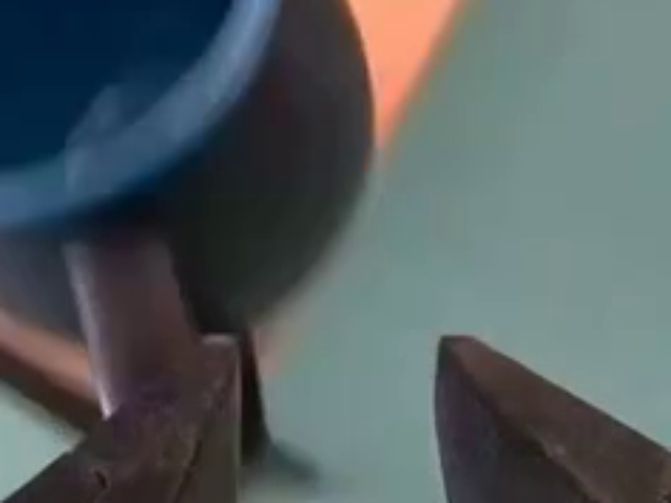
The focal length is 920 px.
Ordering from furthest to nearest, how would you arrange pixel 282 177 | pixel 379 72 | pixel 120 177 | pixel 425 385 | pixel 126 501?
pixel 425 385 → pixel 379 72 → pixel 282 177 → pixel 120 177 → pixel 126 501

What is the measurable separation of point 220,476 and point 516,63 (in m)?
0.34

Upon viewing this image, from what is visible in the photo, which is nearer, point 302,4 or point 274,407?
point 302,4

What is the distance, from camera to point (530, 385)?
9.3 cm

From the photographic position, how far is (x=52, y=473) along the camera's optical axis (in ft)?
0.23

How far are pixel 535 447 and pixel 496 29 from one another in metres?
0.35

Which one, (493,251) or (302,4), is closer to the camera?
(302,4)

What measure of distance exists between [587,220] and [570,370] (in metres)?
0.06

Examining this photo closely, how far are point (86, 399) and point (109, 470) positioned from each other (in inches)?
6.69

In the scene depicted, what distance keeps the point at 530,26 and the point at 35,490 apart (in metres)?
0.37

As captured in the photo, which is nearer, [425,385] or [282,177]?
[282,177]

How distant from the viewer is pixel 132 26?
0.20m

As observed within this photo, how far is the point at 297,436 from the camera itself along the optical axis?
1.207ft

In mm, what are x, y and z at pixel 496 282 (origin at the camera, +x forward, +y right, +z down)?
(376, 63, 12)

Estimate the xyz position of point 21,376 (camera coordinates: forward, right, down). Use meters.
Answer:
(0.238, -0.083, 0.033)

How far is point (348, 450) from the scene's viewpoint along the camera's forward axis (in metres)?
0.36

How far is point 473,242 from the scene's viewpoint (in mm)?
382

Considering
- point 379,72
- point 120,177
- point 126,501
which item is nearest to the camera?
point 126,501

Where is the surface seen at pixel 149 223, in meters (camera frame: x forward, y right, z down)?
(0.158, -0.033, -0.005)

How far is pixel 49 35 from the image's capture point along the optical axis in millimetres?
200

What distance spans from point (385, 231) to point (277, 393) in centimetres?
8.0

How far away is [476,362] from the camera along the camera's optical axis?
0.326ft

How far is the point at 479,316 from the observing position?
37.3 cm
